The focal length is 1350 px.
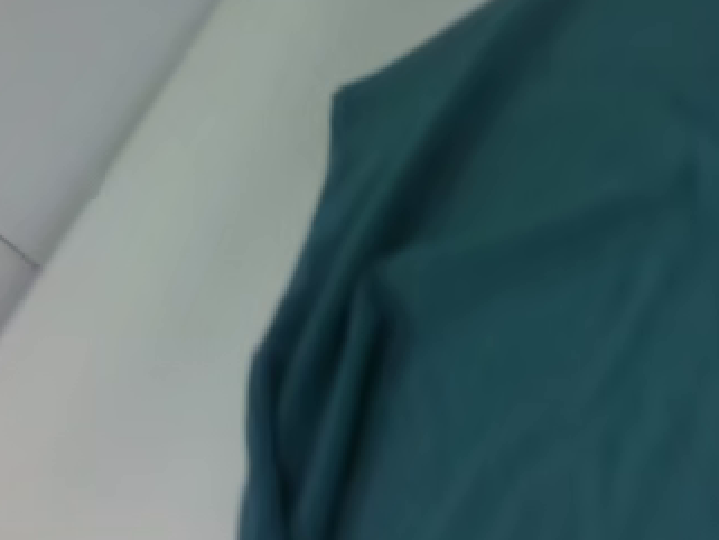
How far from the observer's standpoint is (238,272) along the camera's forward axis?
0.752 meters

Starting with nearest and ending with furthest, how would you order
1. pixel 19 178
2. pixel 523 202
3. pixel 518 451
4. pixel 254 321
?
pixel 518 451 → pixel 523 202 → pixel 254 321 → pixel 19 178

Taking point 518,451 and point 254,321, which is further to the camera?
point 254,321

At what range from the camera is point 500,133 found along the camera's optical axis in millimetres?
624

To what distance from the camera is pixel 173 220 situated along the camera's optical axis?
893 mm

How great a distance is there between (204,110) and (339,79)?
0.652 feet

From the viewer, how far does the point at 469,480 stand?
46.8 cm

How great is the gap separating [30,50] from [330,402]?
0.634 metres

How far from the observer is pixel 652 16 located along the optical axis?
0.594m

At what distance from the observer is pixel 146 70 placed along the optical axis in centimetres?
116.0

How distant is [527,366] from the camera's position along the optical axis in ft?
1.600

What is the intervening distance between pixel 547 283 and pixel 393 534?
11.0cm

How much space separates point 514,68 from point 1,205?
0.527m

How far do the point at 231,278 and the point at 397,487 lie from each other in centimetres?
28.0

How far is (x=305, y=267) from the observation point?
65.6 cm

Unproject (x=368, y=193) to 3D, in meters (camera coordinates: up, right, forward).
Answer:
(0.037, 0.004, 0.651)

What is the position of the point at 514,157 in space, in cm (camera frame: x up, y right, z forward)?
(5.0, 6.9, 59.8)

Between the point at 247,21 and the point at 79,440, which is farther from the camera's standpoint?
the point at 247,21

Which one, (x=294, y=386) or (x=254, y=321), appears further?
(x=254, y=321)

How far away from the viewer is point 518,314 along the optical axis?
0.514 meters

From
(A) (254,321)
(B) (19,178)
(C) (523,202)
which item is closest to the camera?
(C) (523,202)

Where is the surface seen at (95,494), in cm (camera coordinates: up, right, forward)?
(-11.0, -13.1, 69.2)

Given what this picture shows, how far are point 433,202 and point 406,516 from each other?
18.2 centimetres
